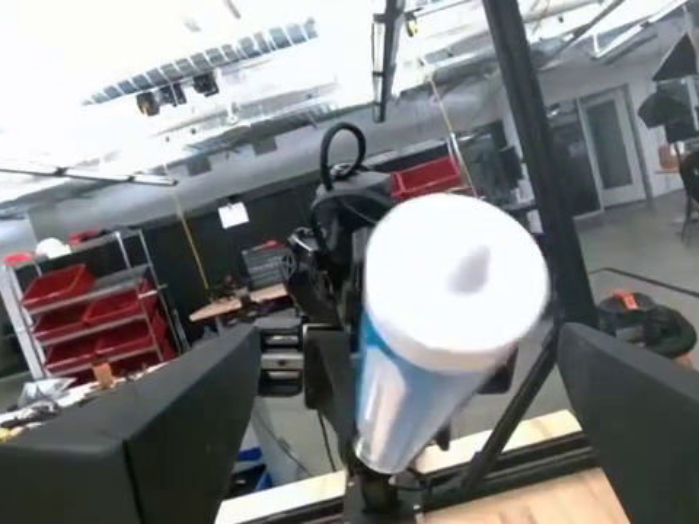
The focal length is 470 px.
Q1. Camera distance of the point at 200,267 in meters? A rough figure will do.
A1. 4.9m

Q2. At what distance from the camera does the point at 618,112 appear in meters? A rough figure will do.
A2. 4.7m

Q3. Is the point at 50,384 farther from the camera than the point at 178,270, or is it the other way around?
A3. the point at 178,270

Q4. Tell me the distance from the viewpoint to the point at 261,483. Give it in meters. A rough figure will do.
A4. 2.3m

